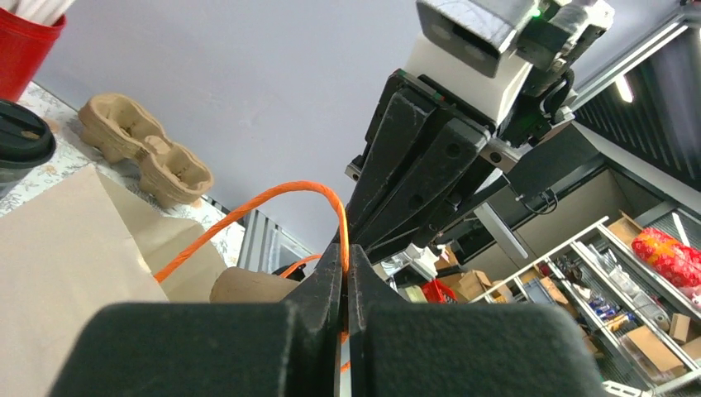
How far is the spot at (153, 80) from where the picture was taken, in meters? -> 0.653 meters.
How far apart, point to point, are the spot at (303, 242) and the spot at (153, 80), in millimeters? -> 482 millimeters.
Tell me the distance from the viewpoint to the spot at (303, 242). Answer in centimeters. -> 90.6 centimeters.
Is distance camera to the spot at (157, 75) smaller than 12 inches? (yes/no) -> No.
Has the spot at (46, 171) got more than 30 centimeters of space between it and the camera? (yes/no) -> Yes.
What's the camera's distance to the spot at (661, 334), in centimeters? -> 297.0 centimeters.
